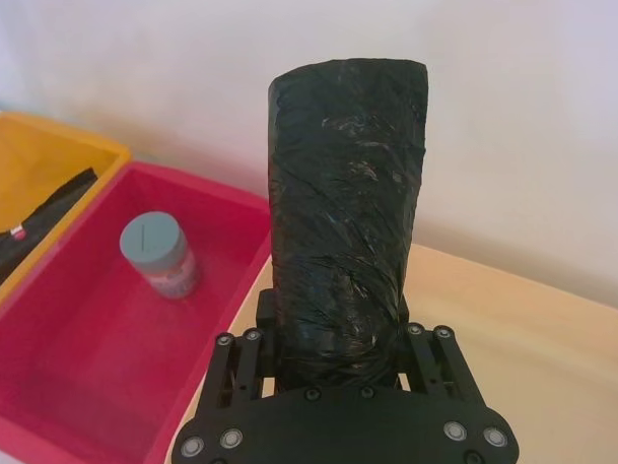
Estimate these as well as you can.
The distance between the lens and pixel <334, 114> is 12 centimetres.
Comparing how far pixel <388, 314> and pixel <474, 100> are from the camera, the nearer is pixel <388, 314>.
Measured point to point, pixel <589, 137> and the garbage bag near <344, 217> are 20 centimetres apart.
